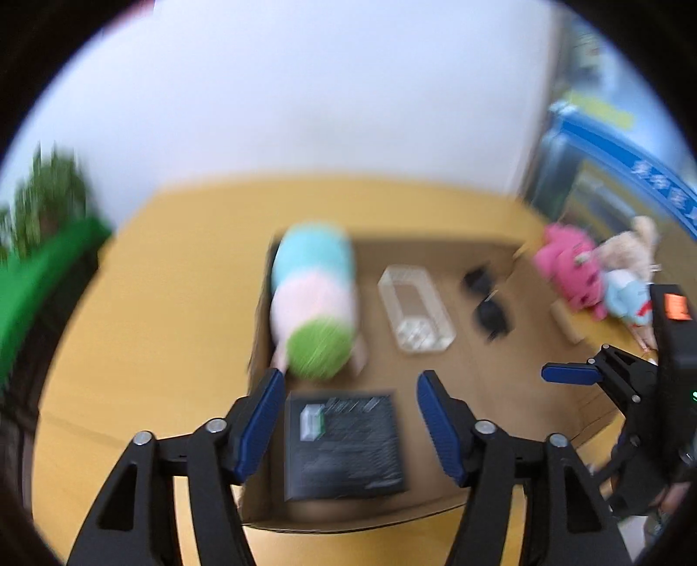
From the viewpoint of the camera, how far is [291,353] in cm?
23.0

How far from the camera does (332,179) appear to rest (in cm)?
70.2

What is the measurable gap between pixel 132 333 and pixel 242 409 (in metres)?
0.355

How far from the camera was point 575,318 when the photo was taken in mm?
392

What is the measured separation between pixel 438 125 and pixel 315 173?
1.339 feet

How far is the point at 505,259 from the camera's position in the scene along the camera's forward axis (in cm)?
41.5

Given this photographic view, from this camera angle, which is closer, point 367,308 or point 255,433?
point 255,433

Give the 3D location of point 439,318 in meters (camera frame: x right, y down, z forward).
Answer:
(0.123, 0.028, 0.353)

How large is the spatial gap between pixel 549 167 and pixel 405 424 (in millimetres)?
962

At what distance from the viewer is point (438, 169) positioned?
781 mm

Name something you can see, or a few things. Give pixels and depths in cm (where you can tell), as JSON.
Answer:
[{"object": "plush toy", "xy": [314, 305], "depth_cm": 23.3}, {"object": "clear phone case", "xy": [413, 314]}, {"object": "black box", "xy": [345, 446], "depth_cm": 19.7}, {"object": "dark sunglasses", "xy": [488, 301], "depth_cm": 35.8}, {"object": "cardboard tray", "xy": [440, 374]}]

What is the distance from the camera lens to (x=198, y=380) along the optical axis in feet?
0.878

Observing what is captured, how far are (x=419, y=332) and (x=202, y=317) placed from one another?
293 millimetres

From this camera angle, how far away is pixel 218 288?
375 millimetres

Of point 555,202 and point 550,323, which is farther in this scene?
point 555,202

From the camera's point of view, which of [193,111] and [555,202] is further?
[555,202]

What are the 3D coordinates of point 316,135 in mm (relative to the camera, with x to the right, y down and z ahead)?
(-90, -456, 647)

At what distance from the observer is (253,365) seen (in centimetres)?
20.5
